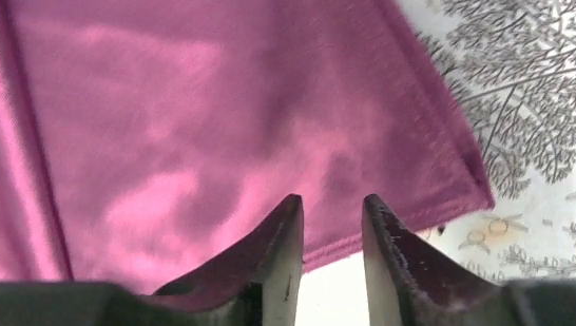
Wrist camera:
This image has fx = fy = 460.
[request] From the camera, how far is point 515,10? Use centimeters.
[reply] ~12.0 cm
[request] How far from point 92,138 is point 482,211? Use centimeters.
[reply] ~15.0 cm
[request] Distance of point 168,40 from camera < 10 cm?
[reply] no
